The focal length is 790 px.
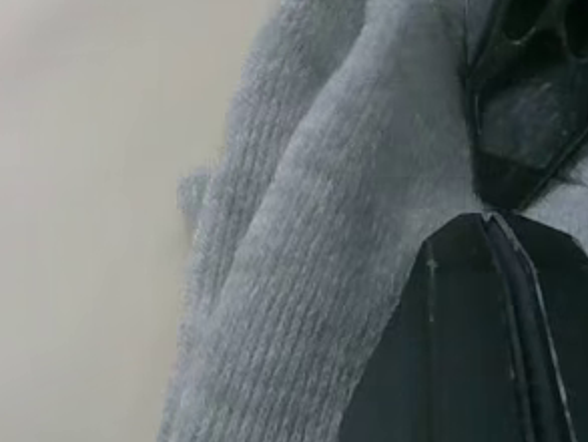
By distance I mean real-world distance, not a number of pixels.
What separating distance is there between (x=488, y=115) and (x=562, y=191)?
0.049 ft

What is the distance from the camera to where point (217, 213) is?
98 millimetres

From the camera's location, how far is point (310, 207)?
0.084 metres

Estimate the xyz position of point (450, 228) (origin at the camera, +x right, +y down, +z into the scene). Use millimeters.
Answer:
(17, 1, 83)

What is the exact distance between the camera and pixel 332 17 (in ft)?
0.354

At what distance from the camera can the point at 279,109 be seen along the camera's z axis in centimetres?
10.1

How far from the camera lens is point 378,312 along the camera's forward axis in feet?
0.270

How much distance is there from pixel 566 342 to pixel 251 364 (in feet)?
0.098

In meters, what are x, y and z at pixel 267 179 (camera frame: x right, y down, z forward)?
(-0.003, -0.005, 0.097)

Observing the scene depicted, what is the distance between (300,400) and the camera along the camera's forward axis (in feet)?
0.251

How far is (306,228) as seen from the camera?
3.27 inches

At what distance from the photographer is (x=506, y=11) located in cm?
10.2

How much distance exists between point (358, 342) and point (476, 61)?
0.152ft

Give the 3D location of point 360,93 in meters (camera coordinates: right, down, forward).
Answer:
(0.008, -0.015, 0.093)

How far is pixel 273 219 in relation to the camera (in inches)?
3.33
